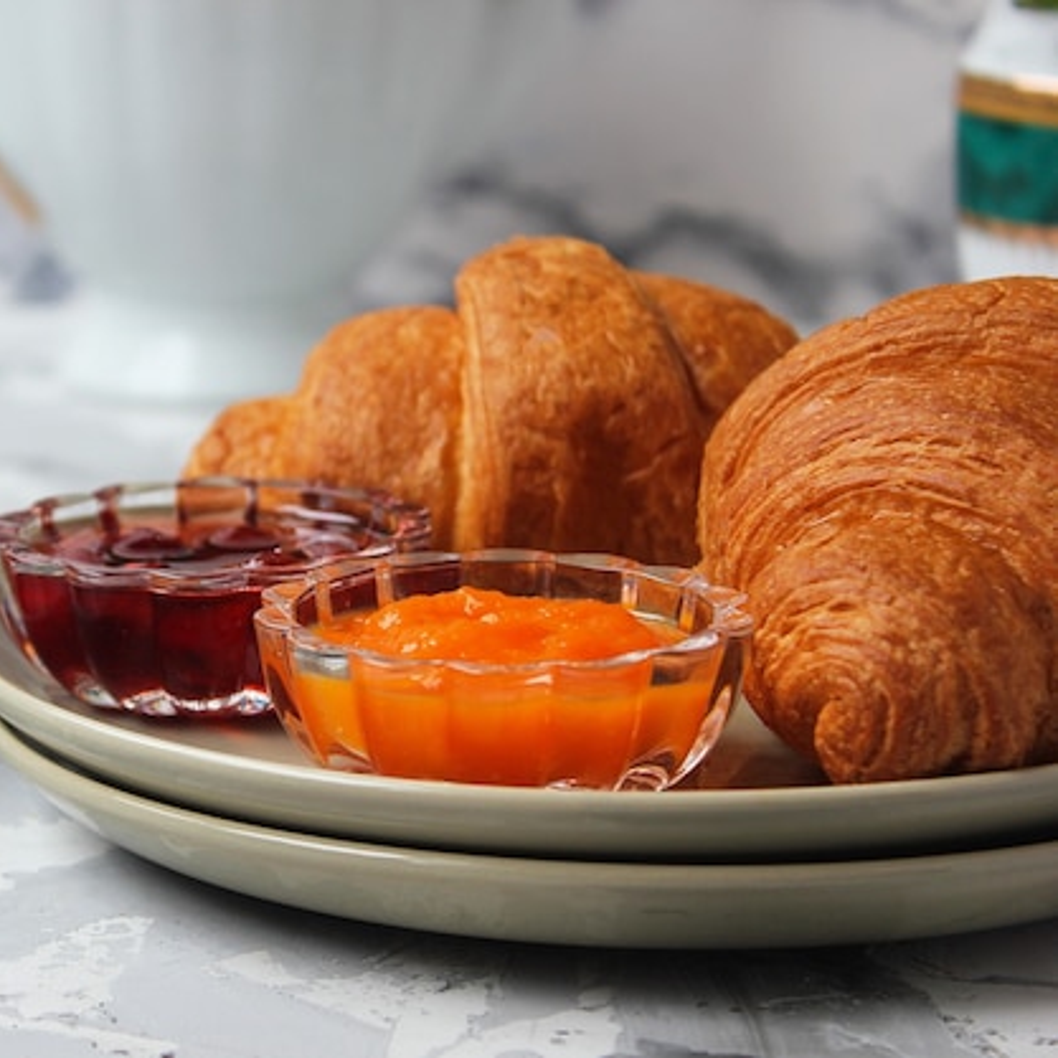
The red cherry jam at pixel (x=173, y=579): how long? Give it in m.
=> 0.077
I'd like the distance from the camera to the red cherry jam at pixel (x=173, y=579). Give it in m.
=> 0.620
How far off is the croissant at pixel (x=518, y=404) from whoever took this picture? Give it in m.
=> 0.669
